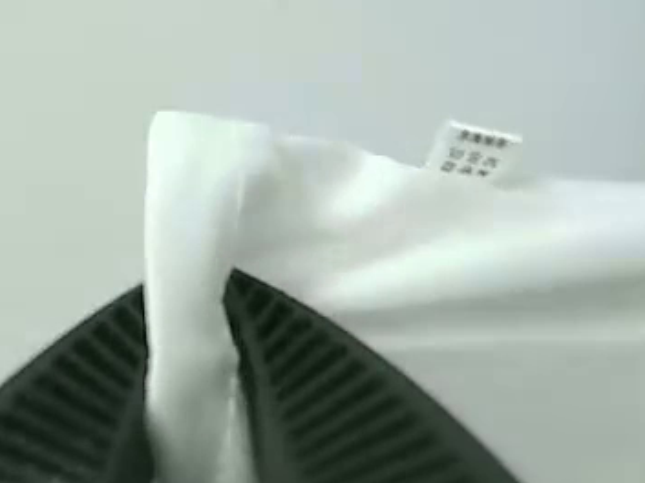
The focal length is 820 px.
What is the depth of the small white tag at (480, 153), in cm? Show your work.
Physical size ≈ 5.1 cm
Edges: (434, 143), (516, 162)
Size in pixels = √((516 - 434)² + (162 - 143)²) = 84 px
Depth = focal length · physical size / size in pixels = 820 · 5.1 / 84 = 49.8 cm
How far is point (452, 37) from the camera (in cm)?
48.4
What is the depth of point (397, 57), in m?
0.49
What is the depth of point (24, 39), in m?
0.50
